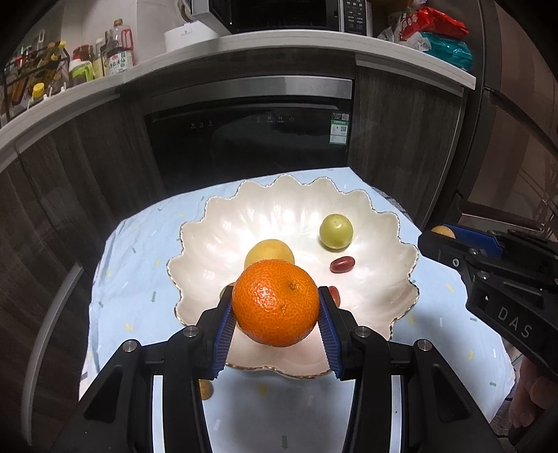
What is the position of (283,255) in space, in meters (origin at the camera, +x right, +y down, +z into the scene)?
(0.008, 0.021, 0.236)

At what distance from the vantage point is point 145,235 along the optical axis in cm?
33.7

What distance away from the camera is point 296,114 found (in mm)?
458

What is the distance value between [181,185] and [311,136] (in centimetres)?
44.6

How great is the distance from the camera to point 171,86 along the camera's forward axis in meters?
0.418

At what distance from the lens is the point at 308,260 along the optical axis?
28.9 cm

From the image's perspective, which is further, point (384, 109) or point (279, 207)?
point (384, 109)

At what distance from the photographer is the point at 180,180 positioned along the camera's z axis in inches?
25.30

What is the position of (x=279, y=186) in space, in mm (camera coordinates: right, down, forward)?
(5, -80, 329)

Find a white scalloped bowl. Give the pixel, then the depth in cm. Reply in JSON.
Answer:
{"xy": [384, 230], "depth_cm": 26.1}

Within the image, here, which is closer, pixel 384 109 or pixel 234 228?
pixel 234 228

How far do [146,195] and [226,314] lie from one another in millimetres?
707

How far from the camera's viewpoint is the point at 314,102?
0.429 meters

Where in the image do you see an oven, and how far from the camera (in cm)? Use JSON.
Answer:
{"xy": [251, 139], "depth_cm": 52.3}

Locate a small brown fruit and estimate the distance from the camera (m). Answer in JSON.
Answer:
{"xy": [206, 389], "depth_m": 0.161}

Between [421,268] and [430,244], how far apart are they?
194 mm

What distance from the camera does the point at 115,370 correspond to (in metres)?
0.048

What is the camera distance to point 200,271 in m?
0.244

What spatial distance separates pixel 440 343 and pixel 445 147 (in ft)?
1.722

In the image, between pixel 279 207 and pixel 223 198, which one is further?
pixel 279 207
